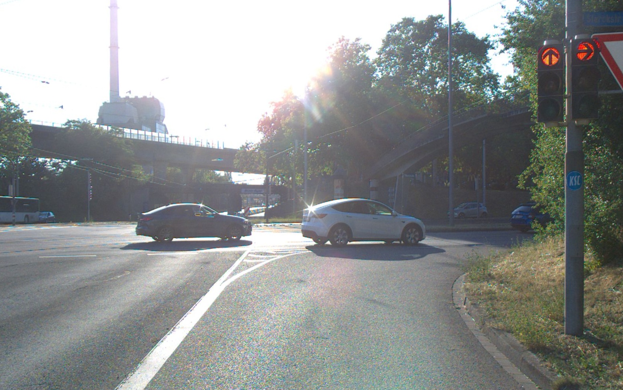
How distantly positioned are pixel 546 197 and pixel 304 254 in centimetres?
738

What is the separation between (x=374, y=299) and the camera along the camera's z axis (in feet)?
34.4

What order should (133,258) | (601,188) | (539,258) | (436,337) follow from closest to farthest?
(436,337), (601,188), (539,258), (133,258)

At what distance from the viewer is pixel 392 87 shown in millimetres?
72712

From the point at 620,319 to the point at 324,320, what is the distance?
11.8 ft

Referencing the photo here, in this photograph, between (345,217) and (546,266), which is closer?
(546,266)

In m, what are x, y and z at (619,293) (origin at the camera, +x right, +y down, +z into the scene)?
(4.14, 1.26, 8.61)

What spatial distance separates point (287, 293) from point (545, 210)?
549cm

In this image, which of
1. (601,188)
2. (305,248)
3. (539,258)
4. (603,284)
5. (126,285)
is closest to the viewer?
(603,284)

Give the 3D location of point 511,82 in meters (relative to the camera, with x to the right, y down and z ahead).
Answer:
(24.47, -13.08, 78.73)

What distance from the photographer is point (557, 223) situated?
12569 mm

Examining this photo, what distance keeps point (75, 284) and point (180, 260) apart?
4858mm

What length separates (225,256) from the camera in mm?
18558

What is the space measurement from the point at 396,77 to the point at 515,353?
223 feet

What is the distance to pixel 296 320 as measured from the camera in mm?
8359

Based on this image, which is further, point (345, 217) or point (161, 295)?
point (345, 217)

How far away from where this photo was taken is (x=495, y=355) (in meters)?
6.71

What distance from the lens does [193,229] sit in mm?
24545

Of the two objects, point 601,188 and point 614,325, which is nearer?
point 614,325

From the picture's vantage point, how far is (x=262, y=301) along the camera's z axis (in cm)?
1004

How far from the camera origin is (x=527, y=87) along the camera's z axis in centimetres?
1198

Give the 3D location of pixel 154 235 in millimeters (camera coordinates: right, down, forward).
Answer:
(-5863, 1457, 24015)

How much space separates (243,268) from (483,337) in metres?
8.39
